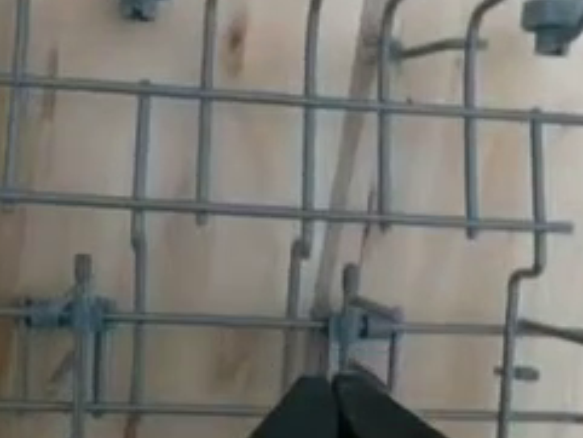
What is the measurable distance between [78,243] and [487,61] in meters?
0.19

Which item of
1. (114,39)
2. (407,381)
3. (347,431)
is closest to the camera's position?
(347,431)

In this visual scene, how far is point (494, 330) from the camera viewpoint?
13.54 inches

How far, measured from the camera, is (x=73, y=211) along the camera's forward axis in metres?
0.30

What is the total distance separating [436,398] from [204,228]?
0.13m

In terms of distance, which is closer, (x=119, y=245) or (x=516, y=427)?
(x=119, y=245)

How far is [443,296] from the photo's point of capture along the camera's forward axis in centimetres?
33.9

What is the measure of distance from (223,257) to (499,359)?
0.433 ft

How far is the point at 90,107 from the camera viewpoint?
0.986 ft

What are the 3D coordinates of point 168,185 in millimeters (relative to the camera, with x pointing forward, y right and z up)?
(309, -49, 13)

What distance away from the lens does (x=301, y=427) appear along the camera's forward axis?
0.280 ft

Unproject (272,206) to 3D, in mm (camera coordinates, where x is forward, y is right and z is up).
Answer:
(318, -8, 5)

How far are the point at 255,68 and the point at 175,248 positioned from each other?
0.08m

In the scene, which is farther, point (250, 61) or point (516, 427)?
point (516, 427)

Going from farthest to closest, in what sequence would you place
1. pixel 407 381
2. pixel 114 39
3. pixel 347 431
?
1. pixel 407 381
2. pixel 114 39
3. pixel 347 431

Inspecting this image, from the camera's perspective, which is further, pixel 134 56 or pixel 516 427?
pixel 516 427

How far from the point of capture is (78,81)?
11.71 inches

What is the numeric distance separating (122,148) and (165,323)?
7.1cm

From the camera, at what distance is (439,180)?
336mm

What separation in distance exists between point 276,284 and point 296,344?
0.03 meters

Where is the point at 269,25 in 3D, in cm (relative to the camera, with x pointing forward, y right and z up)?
(31.6, -0.9, 7.6)

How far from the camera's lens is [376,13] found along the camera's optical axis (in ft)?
1.07

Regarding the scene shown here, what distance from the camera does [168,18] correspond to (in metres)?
0.31
